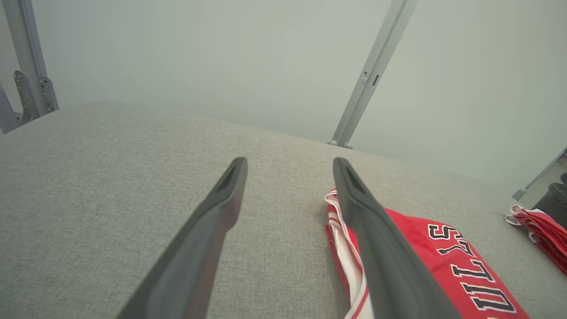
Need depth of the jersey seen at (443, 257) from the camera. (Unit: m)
Roughly 0.241 metres
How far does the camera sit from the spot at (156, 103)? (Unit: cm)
Roughly 70.4 centimetres
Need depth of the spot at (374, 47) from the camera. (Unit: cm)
Roughly 64.1 centimetres
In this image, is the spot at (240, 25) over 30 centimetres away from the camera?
Yes
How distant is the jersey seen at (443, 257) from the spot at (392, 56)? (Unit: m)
Roughly 0.611 metres
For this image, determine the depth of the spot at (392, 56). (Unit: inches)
Roughly 26.0 inches
